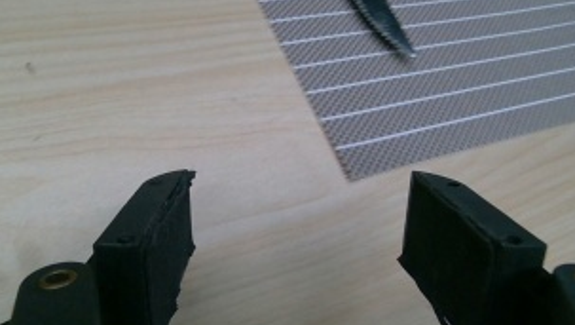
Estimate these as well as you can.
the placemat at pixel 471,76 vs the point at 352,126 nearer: The point at 352,126
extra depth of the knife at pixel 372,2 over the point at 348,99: 2.8 centimetres
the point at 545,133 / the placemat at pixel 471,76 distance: 3.6 centimetres
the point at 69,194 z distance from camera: 11.7 centimetres
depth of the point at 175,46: 15.4 centimetres
